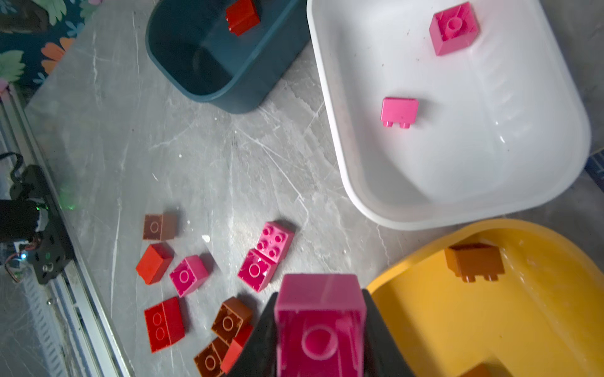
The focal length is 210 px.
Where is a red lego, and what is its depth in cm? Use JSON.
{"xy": [162, 316], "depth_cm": 25.9}
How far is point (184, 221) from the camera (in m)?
0.292
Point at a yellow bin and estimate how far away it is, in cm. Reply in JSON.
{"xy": [523, 325], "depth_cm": 18.1}
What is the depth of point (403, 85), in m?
0.233
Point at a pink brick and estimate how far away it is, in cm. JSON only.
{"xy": [319, 307], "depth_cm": 6.9}
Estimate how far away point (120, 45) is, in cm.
37.4
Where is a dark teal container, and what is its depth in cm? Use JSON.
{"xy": [225, 69], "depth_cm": 30.1}
